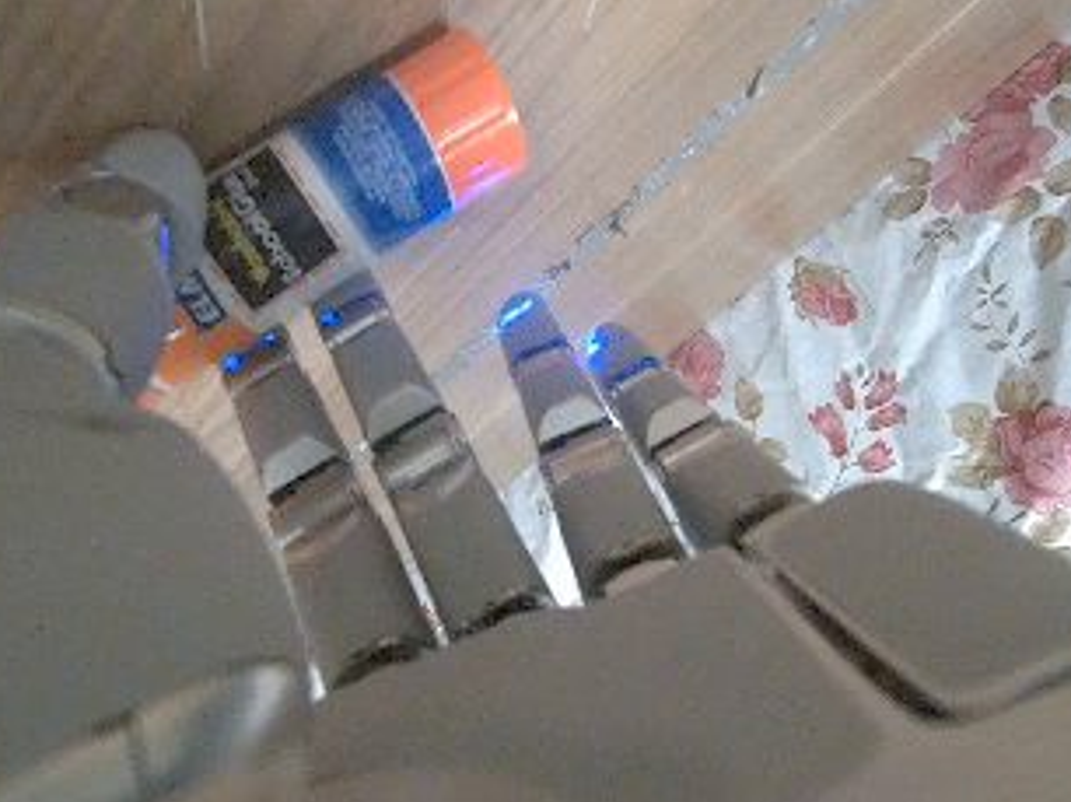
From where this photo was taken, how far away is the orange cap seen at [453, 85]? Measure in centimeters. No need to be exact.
13
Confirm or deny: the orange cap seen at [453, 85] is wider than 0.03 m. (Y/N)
N
